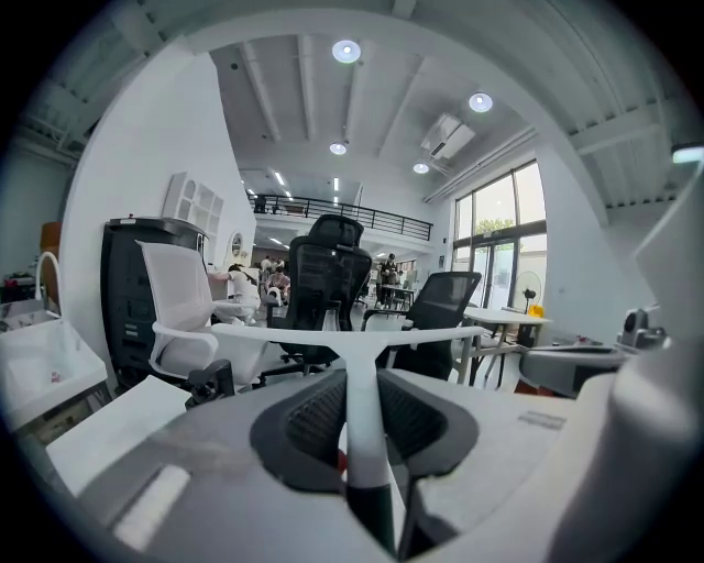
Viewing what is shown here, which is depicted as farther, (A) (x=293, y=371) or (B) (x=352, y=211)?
(B) (x=352, y=211)

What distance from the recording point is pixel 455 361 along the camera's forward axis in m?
0.82

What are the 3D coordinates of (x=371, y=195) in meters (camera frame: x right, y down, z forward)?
(0.564, -3.100, 5.268)

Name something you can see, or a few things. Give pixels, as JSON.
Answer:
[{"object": "squeegee", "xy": [360, 423]}]

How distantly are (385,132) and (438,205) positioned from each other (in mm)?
3029

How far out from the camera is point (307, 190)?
19.217 feet

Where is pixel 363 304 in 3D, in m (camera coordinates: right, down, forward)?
(0.256, 0.546, 4.808)

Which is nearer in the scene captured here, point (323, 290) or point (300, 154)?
point (323, 290)

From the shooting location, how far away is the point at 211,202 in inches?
75.96

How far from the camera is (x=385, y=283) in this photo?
448.2cm

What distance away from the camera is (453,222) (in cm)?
480.1

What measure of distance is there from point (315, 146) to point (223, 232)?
14.073 ft

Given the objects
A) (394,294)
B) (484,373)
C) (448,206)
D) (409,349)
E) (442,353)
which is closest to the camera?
(442,353)

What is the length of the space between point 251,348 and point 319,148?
20.422 ft

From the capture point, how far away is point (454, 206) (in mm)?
4746

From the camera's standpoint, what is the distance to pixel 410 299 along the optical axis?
4.00m

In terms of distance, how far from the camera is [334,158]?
4.78 m

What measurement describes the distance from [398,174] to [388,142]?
4.263 feet
